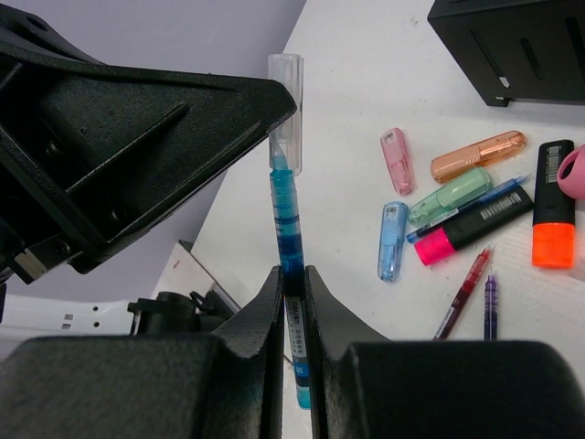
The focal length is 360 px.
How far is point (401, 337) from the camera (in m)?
0.35
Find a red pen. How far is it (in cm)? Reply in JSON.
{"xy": [476, 272], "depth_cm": 30.8}
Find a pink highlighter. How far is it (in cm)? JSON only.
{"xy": [393, 142], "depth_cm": 41.1}
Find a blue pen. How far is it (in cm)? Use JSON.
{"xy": [513, 183], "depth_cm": 30.8}
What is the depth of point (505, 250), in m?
0.30
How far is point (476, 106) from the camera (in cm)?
36.5
